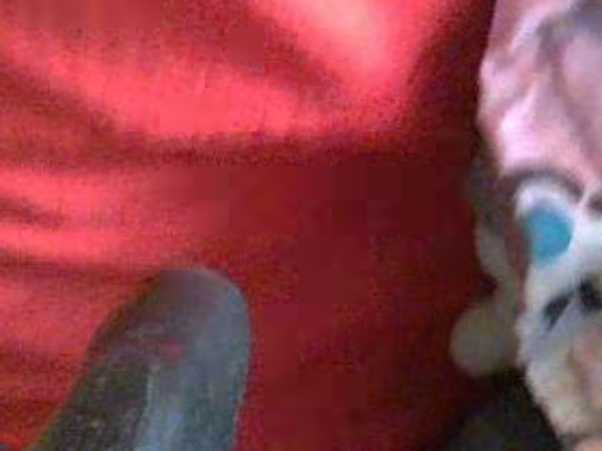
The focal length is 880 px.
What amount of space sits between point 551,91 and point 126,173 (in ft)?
0.619

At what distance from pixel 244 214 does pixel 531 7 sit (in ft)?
0.536

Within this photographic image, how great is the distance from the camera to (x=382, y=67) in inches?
14.44

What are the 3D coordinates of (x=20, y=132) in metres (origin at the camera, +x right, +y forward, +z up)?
(-0.095, 0.304, 0.031)

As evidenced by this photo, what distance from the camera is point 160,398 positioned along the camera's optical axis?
7.0 cm

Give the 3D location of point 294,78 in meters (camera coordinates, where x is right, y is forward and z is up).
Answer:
(-0.003, 0.332, 0.055)

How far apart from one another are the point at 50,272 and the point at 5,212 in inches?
1.88

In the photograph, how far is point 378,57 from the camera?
0.358 metres

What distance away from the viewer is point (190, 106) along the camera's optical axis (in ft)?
1.050

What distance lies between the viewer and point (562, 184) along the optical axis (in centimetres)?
37.0

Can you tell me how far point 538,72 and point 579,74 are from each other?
1.8cm

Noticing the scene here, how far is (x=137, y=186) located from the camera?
0.358 metres

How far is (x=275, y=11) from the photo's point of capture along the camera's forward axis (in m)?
0.290

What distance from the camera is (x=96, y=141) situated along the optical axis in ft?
1.053

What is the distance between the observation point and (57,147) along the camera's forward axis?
31.7 cm

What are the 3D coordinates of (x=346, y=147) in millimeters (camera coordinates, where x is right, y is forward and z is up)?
(21, 405, 36)
